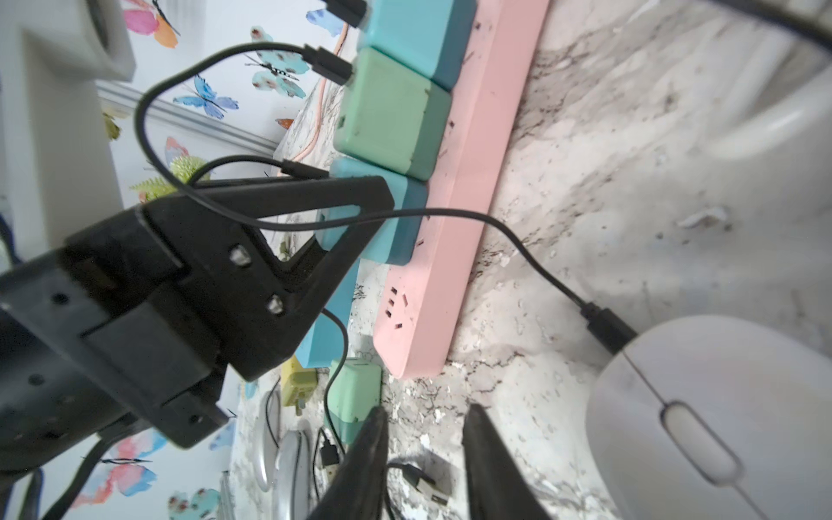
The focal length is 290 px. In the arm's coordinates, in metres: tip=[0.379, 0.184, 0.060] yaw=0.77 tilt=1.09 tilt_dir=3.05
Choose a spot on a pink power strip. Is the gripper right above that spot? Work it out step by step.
Pink power strip: at (482, 148)
Where the gripper would land: (514, 406)
Error right in the picture ≈ 0.009 m (measured in the arm's xy plane; from this camera angle, the point appears left of the landing spot)
Error up in the picture ≈ 0.106 m
Picture right, in the arm's axes = (cos(yaw), sin(yaw)) = (cos(0.77), sin(0.77)) = (0.718, 0.696)
Picture up, in the arm's axes = (-sin(yaw), cos(yaw)) = (-0.696, 0.718)
Move = error right × picture right + error up × picture up = 0.009 × (0.718, 0.696) + 0.106 × (-0.696, 0.718) = (-0.067, 0.082) m
Goal = tip + move = (0.379, 0.184) + (-0.067, 0.082) = (0.312, 0.266) m
Distance to move = √((-0.067)² + 0.082²) = 0.106 m
Lined up (within 0.02 m)? 0.106 ≥ 0.02, so no
